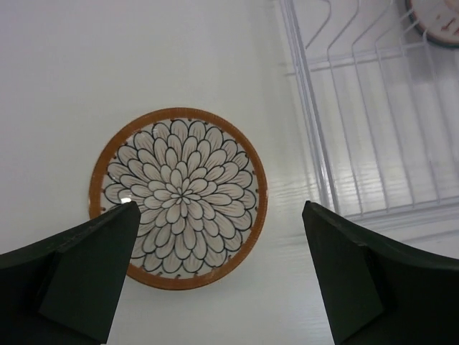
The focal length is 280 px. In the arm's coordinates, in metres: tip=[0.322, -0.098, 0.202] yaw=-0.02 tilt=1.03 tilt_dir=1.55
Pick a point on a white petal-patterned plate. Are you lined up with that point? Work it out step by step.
White petal-patterned plate: pixel (191, 172)
Where the gripper would land if lowered vertically: (225, 214)
Gap right in the picture: about -0.041 m
Gap up in the picture: about 0.051 m
Picture right, in the arm's axes = (cos(yaw), sin(yaw)) = (cos(-0.02), sin(-0.02)) = (1.000, -0.020)
Picture up, in the arm's axes = (-sin(yaw), cos(yaw)) = (0.020, 1.000)
Move = gap right * picture right + gap up * picture up = -0.041 * (1.000, -0.020) + 0.051 * (0.020, 1.000) = (-0.040, 0.052) m
New position = tip + move = (0.322, -0.098) + (-0.040, 0.052) = (0.282, -0.046) m
Distance to move = sqrt((-0.040)^2 + 0.052^2) = 0.066 m
Lined up (within 0.02 m)? 0.066 >= 0.02, so no
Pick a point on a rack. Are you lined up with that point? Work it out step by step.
Rack: pixel (378, 88)
Where the gripper would land if lowered vertically: (225, 214)
Gap right in the picture: about 0.199 m
Gap up in the picture: about 0.159 m
Picture right, in the arm's axes = (cos(yaw), sin(yaw)) = (cos(-0.02), sin(-0.02)) = (1.000, -0.020)
Picture up, in the arm's axes = (-sin(yaw), cos(yaw)) = (0.020, 1.000)
Move = gap right * picture right + gap up * picture up = 0.199 * (1.000, -0.020) + 0.159 * (0.020, 1.000) = (0.202, 0.155) m
New position = tip + move = (0.322, -0.098) + (0.202, 0.155) = (0.524, 0.057) m
Distance to move = sqrt(0.202^2 + 0.155^2) = 0.255 m
Lined up (within 0.02 m)? 0.255 >= 0.02, so no
